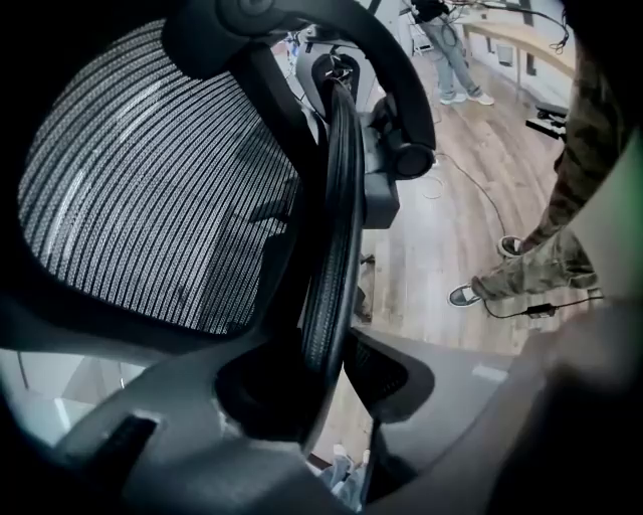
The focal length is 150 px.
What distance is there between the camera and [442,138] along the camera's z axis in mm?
799

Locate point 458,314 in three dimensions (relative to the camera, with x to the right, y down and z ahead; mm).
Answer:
(686, 293, 579)

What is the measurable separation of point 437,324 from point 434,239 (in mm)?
461

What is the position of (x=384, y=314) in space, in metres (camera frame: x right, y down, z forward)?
(0.361, 0.337, 0.806)

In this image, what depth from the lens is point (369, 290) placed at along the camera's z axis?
0.903 metres

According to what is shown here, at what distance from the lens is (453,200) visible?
2.345ft

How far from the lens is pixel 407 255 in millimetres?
822

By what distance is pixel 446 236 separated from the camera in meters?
0.710

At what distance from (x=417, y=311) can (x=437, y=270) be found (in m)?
0.248

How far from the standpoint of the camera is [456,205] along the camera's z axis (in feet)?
2.300

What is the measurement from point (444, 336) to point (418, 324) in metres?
0.151

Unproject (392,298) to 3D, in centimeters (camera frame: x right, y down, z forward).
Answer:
(40.6, 24.3, 80.9)

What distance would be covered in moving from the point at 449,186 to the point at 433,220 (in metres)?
0.270

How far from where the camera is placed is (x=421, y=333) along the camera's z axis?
66.1 cm

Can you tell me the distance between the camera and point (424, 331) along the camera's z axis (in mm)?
654

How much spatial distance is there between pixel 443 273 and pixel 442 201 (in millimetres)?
439

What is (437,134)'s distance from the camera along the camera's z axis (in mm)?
824
